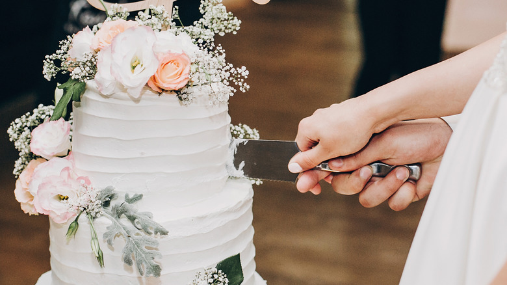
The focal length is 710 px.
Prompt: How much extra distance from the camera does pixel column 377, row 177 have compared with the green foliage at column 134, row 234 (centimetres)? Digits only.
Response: 12.0

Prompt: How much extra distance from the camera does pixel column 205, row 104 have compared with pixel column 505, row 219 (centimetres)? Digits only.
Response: 22.8

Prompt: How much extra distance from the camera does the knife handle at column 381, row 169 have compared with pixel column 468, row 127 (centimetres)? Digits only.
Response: 25.7

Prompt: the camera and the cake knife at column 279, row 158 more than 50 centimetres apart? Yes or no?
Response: yes

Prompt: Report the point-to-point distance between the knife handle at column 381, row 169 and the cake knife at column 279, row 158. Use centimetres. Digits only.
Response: 12.8

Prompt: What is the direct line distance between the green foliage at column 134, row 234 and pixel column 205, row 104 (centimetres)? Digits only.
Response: 16.8

